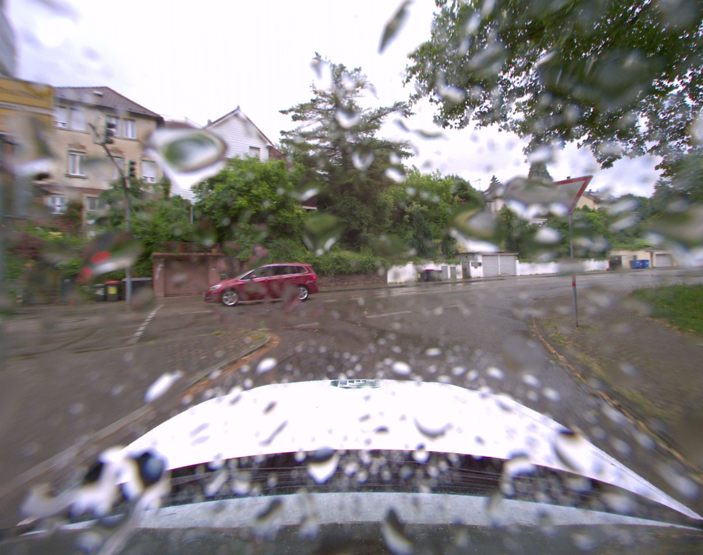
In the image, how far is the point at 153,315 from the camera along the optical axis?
31.9 feet

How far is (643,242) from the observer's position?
57341 millimetres

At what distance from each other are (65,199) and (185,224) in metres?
9.73

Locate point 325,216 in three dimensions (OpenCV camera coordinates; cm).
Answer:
(-227, -528, 2633)

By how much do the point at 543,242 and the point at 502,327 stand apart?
32768mm

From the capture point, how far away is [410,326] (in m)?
7.21

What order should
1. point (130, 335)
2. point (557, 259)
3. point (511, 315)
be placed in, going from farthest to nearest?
point (557, 259) → point (511, 315) → point (130, 335)

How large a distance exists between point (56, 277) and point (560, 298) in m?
24.7

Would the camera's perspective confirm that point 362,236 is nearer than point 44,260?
No

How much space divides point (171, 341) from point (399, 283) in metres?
20.2

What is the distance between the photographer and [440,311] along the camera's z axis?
9.07m

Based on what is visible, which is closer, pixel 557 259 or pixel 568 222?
pixel 557 259

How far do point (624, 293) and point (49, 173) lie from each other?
1566cm

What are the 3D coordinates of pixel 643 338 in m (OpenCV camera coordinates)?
(5.18, 1.05, 5.48)

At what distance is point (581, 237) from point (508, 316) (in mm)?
38527

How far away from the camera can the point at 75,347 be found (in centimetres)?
600

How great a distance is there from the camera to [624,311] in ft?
26.1

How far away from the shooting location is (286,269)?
12515 millimetres

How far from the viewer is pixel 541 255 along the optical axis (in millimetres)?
34284

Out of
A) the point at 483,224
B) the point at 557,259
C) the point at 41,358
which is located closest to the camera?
the point at 41,358

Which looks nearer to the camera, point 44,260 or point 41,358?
point 41,358

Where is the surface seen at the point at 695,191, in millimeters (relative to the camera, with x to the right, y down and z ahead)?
(67411, -16697, 59360)

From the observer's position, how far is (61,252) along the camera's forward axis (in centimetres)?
1832
